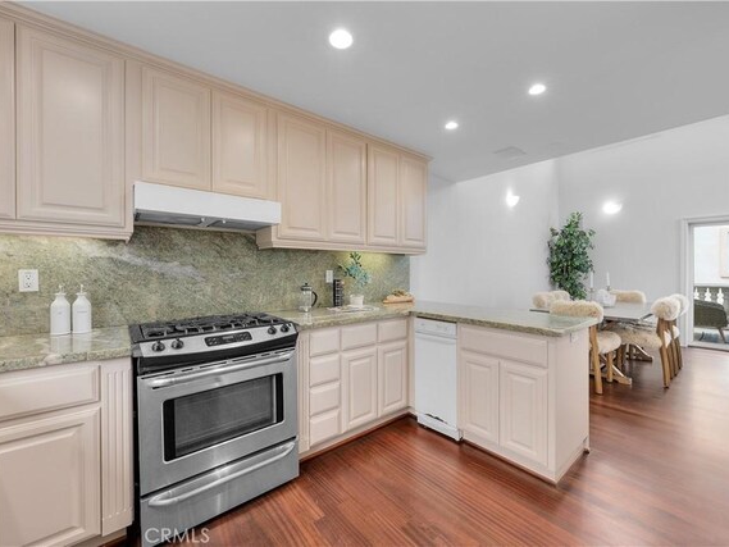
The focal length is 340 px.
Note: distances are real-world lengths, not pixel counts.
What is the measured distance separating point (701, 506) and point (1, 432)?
128 inches

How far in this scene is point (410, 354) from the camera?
282 centimetres

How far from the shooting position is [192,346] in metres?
1.68

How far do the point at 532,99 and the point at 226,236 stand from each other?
232 centimetres

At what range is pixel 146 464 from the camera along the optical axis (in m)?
1.58

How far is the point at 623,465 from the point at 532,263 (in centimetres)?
452

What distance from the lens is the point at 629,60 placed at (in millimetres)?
1889

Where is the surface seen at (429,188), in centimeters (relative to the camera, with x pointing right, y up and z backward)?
(80, 103, -420)

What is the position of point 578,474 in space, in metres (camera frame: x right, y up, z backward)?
(1.31, -1.23, -2.10)

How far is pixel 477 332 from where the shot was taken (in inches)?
92.3

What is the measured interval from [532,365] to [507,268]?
3.94 metres

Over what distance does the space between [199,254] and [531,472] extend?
256 cm

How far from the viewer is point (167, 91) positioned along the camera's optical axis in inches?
76.9

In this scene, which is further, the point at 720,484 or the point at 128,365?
the point at 720,484

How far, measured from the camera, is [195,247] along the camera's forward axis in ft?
7.74

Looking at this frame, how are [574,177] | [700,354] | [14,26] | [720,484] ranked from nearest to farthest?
1. [14,26]
2. [720,484]
3. [700,354]
4. [574,177]

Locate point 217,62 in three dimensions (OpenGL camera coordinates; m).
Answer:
(-0.83, 1.20, -1.94)

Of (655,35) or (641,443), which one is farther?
(641,443)

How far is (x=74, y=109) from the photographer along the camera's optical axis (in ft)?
5.58

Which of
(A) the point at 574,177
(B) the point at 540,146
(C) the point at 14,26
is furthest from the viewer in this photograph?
(A) the point at 574,177

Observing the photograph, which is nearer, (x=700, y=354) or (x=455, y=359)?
(x=455, y=359)

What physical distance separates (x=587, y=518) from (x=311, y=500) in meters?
1.43

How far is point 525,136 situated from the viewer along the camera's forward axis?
291 centimetres
